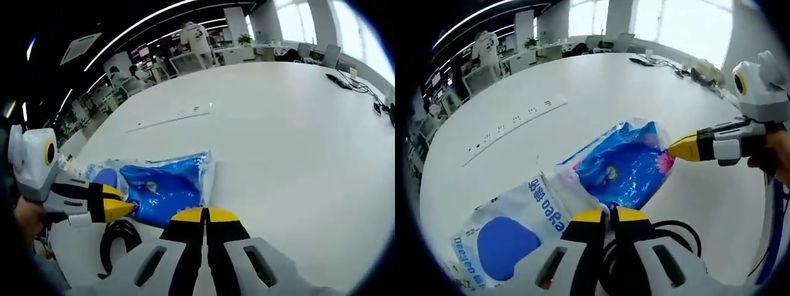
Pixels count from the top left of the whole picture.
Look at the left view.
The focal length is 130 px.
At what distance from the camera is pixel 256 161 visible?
0.176 m

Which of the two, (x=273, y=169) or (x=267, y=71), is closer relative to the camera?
(x=273, y=169)

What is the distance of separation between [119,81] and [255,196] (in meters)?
3.524

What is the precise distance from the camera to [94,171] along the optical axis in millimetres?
258

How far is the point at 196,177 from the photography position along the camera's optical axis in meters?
0.150

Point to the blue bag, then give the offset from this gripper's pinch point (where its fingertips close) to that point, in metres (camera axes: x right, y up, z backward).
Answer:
(164,191), offset (-0.064, 0.000, -0.034)

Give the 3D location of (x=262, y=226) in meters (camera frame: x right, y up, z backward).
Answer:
(0.064, -0.084, -0.114)

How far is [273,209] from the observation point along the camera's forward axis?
0.123 m

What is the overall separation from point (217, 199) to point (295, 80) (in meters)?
0.495

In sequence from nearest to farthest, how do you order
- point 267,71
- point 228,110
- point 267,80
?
1. point 228,110
2. point 267,80
3. point 267,71

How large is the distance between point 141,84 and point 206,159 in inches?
112.83

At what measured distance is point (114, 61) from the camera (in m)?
3.700

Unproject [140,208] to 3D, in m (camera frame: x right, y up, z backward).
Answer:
(-0.087, -0.081, -0.152)

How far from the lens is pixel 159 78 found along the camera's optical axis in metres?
3.310

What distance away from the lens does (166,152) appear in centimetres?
24.8

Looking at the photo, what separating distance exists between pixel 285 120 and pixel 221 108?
0.506 feet

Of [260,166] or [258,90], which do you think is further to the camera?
[258,90]

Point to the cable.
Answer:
(106, 246)

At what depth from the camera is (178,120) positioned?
325mm
